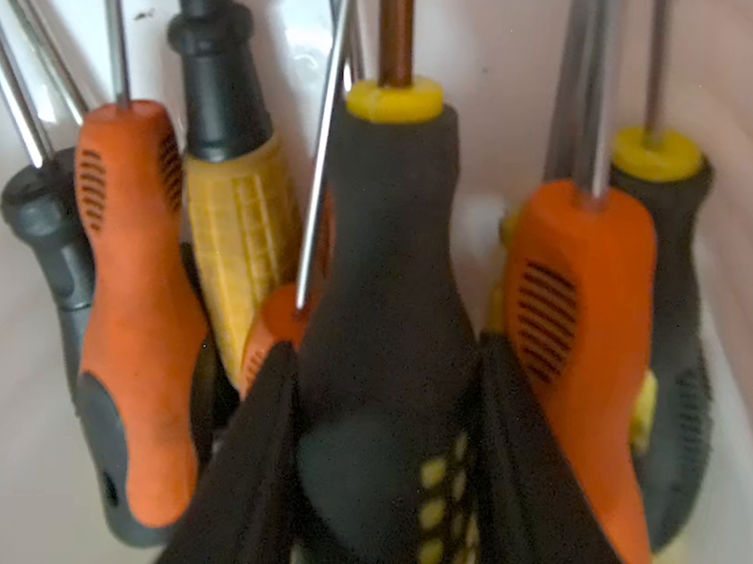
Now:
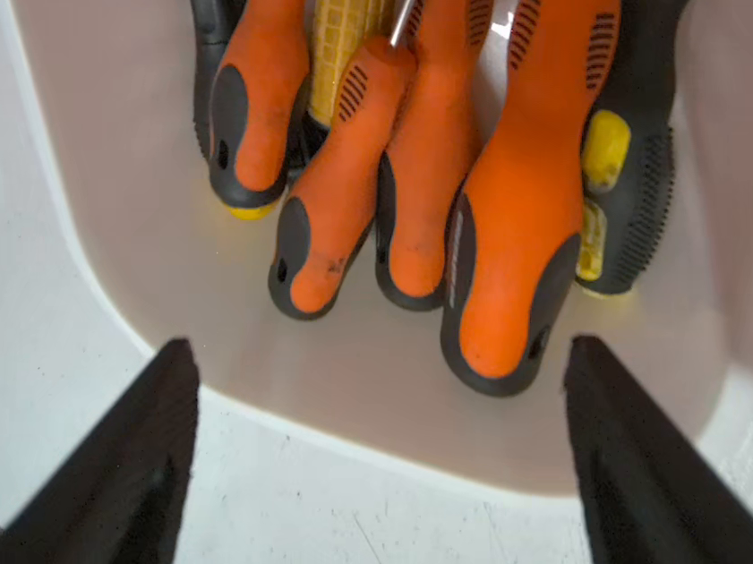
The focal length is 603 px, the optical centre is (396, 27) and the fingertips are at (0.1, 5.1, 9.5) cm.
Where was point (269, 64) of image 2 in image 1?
[140, 360]
